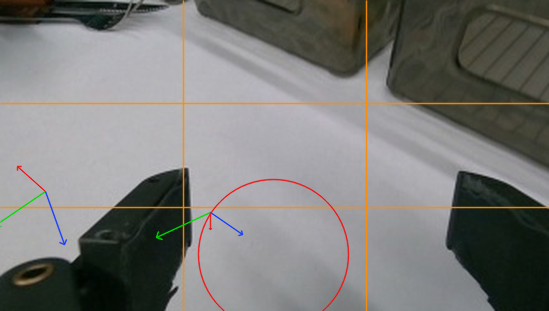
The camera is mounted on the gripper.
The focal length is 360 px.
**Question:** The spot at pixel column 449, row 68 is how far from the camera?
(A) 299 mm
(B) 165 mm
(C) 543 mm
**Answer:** (B) 165 mm

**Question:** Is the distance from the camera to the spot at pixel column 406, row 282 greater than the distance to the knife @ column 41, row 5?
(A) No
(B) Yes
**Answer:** (A) No

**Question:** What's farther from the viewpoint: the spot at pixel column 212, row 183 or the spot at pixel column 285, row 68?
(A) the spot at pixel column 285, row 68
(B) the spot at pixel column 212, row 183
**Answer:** (A) the spot at pixel column 285, row 68

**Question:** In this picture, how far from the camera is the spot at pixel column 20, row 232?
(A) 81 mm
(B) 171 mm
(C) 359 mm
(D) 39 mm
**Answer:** (B) 171 mm

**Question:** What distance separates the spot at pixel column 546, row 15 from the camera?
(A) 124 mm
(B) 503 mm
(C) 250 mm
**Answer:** (A) 124 mm

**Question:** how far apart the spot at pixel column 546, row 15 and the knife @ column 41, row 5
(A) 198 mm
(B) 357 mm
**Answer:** (B) 357 mm

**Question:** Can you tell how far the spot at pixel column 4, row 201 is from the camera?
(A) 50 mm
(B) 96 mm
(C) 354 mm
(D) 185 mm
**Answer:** (D) 185 mm

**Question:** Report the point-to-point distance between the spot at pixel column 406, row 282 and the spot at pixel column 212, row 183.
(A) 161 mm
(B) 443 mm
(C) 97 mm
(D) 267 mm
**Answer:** (C) 97 mm

